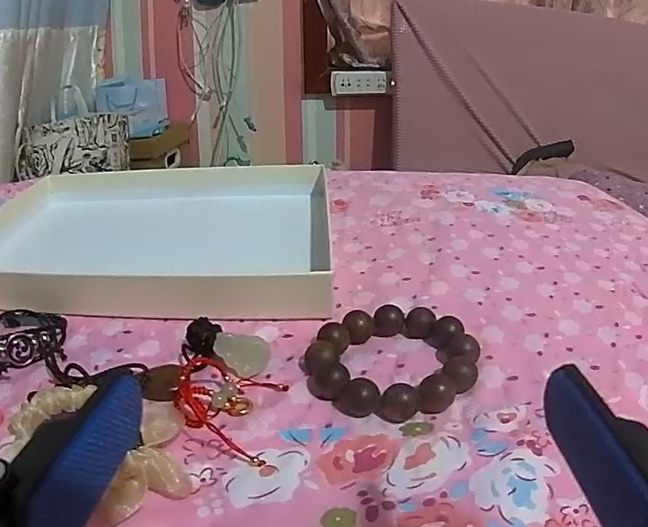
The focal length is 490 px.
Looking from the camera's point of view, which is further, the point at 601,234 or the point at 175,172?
the point at 175,172

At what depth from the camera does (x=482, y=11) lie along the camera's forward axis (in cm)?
105.1

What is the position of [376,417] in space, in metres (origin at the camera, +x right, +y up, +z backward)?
(0.025, -0.076, -0.232)

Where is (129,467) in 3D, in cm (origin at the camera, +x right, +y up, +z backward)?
(-8.7, -9.3, -19.4)

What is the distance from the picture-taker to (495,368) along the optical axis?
25.9 centimetres

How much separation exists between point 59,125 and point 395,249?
2.549 feet

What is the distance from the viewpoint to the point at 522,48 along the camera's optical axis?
3.509 feet

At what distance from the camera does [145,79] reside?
1.180 m

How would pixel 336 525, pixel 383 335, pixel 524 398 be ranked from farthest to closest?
pixel 383 335, pixel 524 398, pixel 336 525

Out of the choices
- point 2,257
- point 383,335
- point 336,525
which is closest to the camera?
point 336,525

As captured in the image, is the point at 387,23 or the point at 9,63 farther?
the point at 387,23

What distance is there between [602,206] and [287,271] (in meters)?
0.361

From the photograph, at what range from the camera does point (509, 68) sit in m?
1.079

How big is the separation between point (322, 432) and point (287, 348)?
72mm

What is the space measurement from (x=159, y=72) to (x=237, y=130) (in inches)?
10.62

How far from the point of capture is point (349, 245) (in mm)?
405

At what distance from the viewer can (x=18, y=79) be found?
70.0cm

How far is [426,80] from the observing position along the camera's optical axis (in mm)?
1084

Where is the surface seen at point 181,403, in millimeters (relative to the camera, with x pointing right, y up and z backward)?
(-72, -72, -235)

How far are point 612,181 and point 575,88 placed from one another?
33.8cm

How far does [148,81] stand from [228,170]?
2.722 feet

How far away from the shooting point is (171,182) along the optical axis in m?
0.506

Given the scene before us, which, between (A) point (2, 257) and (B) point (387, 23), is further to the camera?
(B) point (387, 23)
